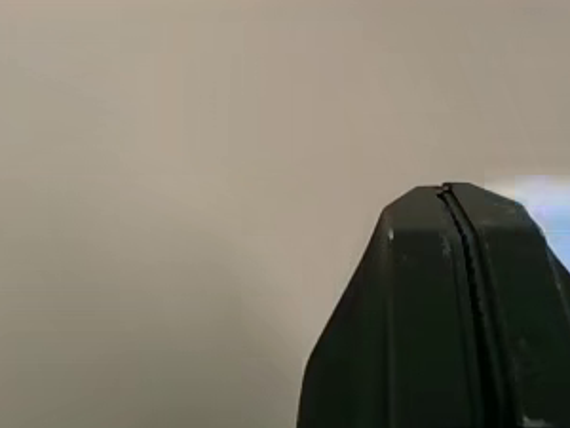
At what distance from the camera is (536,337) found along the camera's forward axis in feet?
0.209

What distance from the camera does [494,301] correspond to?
67 millimetres

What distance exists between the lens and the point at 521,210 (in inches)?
3.08

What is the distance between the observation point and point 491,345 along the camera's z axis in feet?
0.211

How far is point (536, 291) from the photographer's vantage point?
0.222 feet

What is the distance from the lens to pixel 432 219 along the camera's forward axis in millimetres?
77

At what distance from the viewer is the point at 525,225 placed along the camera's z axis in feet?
0.244

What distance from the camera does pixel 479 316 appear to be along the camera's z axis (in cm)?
6.7
